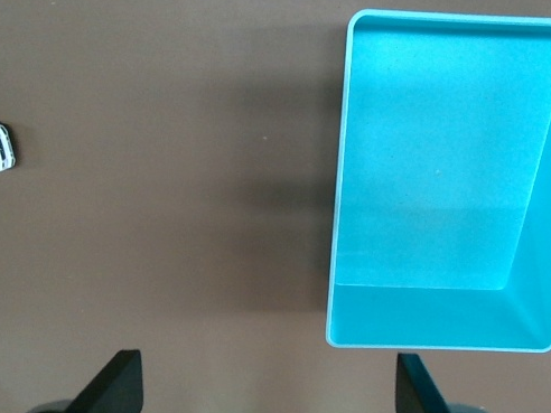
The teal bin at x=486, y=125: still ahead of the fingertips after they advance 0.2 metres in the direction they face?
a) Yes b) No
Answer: a) Yes
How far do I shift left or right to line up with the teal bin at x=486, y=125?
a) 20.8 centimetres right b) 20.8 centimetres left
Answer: a) 20.8 centimetres right
